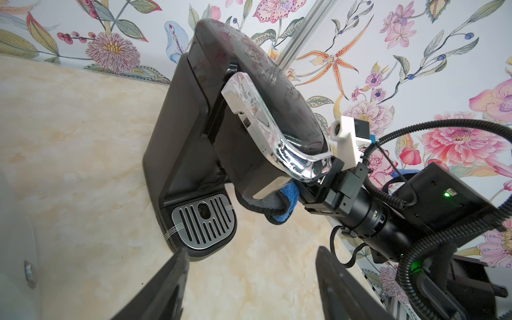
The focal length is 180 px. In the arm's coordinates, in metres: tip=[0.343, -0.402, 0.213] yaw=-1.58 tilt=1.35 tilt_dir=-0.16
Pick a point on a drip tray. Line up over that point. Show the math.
Drip tray: at (203, 221)
Spot straight below the gripper: (155, 316)
Error right in the picture ≈ 0.022 m
Error up in the picture ≈ 0.103 m
Picture right, in the arm's axes = (cos(yaw), sin(yaw)) = (cos(-1.58), sin(-1.58)) = (-0.009, -1.000)
Picture up, in the arm's axes = (-sin(yaw), cos(yaw)) = (1.000, -0.009)
Move = error right × picture right + error up × picture up = 0.022 × (-0.009, -1.000) + 0.103 × (1.000, -0.009) = (0.103, -0.023) m
Goal = tip + move = (0.343, -0.402) + (0.103, -0.023) = (0.446, -0.425) m
Length of the move = √(0.103² + (-0.023)²) = 0.106 m
Already lined up (within 0.02 m)? 0.106 ≥ 0.02, so no
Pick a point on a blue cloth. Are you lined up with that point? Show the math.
Blue cloth: at (279, 206)
Spot straight below the gripper: (155, 316)
Error right in the picture ≈ 0.077 m
Error up in the picture ≈ 0.089 m
Picture right, in the arm's axes = (cos(yaw), sin(yaw)) = (cos(-1.58), sin(-1.58)) = (-0.009, -1.000)
Picture up, in the arm's axes = (-sin(yaw), cos(yaw)) = (1.000, -0.009)
Move = error right × picture right + error up × picture up = 0.077 × (-0.009, -1.000) + 0.089 × (1.000, -0.009) = (0.088, -0.078) m
Goal = tip + move = (0.343, -0.402) + (0.088, -0.078) = (0.431, -0.480) m
Length of the move = √(0.088² + (-0.078)²) = 0.118 m
Lined up (within 0.02 m)? 0.118 ≥ 0.02, so no
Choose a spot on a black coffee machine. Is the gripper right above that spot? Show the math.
Black coffee machine: at (194, 124)
Spot straight below the gripper: (155, 316)
Error right in the picture ≈ -0.051 m (measured parallel to the ground, though from here the point appears right of the landing spot)
Error up in the picture ≈ 0.110 m
Picture right, in the arm's axes = (cos(yaw), sin(yaw)) = (cos(-1.58), sin(-1.58)) = (-0.009, -1.000)
Picture up, in the arm's axes = (-sin(yaw), cos(yaw)) = (1.000, -0.009)
Move = error right × picture right + error up × picture up = -0.051 × (-0.009, -1.000) + 0.110 × (1.000, -0.009) = (0.110, 0.050) m
Goal = tip + move = (0.343, -0.402) + (0.110, 0.050) = (0.453, -0.352) m
Length of the move = √(0.110² + 0.050²) = 0.121 m
Lined up (within 0.02 m)? 0.121 ≥ 0.02, so no
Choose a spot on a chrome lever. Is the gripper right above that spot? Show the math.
Chrome lever: at (276, 139)
Spot straight below the gripper: (155, 316)
Error right in the picture ≈ -0.004 m
Error up in the picture ≈ 0.060 m
Picture right, in the arm's axes = (cos(yaw), sin(yaw)) = (cos(-1.58), sin(-1.58)) = (-0.009, -1.000)
Picture up, in the arm's axes = (-sin(yaw), cos(yaw)) = (1.000, -0.009)
Move = error right × picture right + error up × picture up = -0.004 × (-0.009, -1.000) + 0.060 × (1.000, -0.009) = (0.060, 0.003) m
Goal = tip + move = (0.343, -0.402) + (0.060, 0.003) = (0.403, -0.399) m
Length of the move = √(0.060² + 0.003²) = 0.060 m
Lined up (within 0.02 m)? 0.060 ≥ 0.02, so no
